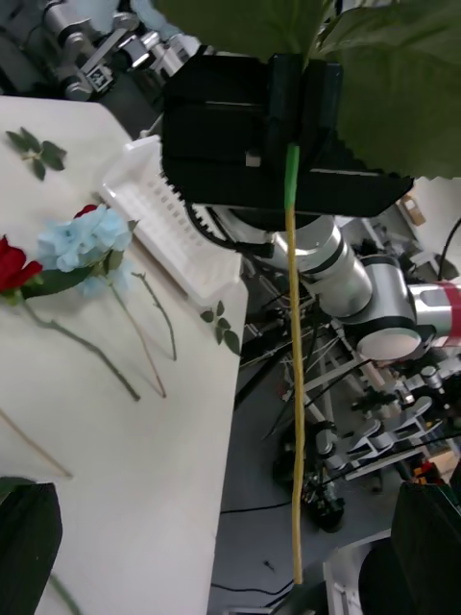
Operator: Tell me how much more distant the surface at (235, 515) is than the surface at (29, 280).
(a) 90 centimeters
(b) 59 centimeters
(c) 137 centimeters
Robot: (c)
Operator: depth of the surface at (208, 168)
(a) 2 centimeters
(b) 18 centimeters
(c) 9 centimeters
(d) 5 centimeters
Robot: (b)
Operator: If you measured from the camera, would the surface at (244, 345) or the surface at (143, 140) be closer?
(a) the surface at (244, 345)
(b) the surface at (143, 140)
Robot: (b)
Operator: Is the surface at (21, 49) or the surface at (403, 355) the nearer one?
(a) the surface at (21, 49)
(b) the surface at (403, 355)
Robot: (b)
